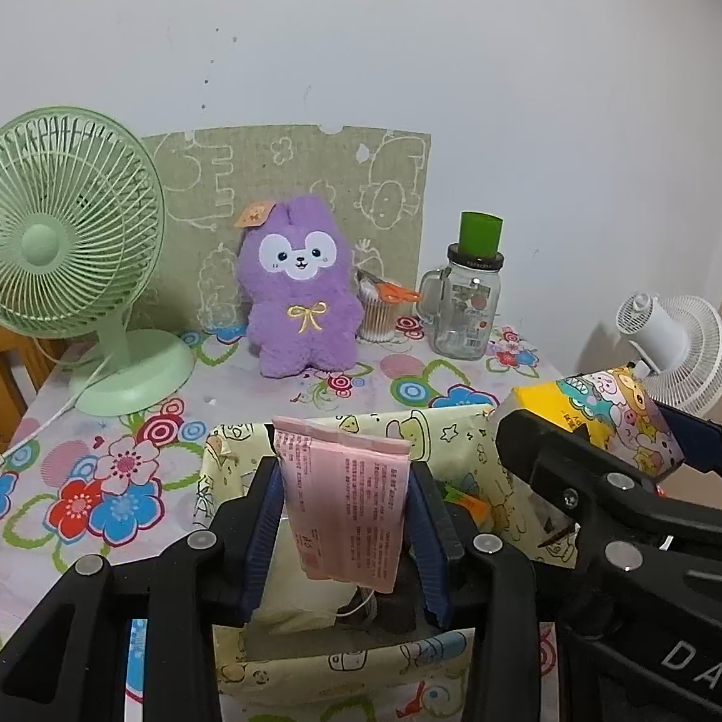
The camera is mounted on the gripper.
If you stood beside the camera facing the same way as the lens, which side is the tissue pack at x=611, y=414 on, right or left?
Right.

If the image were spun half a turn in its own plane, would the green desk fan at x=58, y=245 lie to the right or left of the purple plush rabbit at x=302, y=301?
Right.

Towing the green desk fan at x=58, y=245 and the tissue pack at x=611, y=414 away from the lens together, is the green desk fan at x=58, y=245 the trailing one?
No.

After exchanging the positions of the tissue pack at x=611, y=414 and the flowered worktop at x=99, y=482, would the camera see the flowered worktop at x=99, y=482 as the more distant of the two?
No.

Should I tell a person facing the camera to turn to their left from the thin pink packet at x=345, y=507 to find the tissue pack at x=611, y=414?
Yes.

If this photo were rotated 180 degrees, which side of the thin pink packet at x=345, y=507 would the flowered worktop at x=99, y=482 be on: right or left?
Right.

